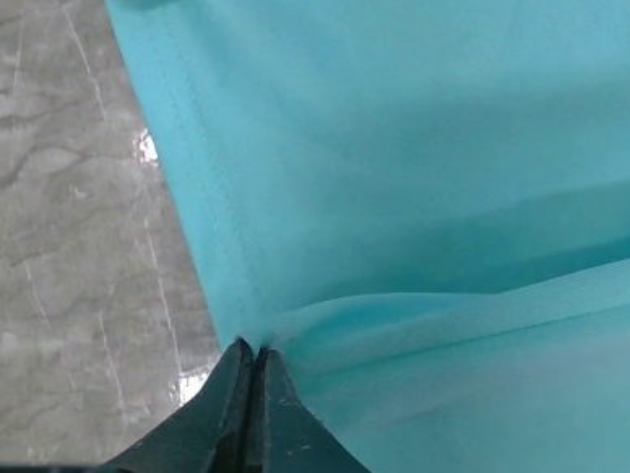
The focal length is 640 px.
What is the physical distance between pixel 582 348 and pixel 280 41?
0.404 ft

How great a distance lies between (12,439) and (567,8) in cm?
22.3

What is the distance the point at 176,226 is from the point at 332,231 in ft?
0.161

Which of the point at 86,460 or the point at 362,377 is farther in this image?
the point at 86,460

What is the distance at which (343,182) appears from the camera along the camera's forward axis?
0.194 meters

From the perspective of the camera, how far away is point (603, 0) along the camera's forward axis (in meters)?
0.186

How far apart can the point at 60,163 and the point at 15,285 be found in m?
0.044

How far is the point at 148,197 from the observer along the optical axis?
0.198 m

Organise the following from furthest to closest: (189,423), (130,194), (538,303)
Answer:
1. (130,194)
2. (538,303)
3. (189,423)

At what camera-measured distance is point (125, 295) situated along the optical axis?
202 millimetres

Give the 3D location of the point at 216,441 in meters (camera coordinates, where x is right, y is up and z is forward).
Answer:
(-0.014, -0.029, 0.087)

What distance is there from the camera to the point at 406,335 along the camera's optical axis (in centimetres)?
17.8

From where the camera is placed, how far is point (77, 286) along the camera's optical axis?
20.3cm

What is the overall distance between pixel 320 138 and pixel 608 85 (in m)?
0.083

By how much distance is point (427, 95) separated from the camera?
0.624 ft

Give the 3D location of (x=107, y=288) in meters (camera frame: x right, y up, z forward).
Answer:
(-0.067, -0.017, 0.202)

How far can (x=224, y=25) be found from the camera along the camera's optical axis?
18.9cm

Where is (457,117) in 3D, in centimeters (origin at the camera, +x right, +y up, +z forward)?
(4.1, 3.4, 19.1)

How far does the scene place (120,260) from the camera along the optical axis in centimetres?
20.1

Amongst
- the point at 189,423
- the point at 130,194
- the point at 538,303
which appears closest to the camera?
the point at 189,423

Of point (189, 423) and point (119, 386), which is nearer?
point (189, 423)

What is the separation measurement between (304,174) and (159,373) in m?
0.080
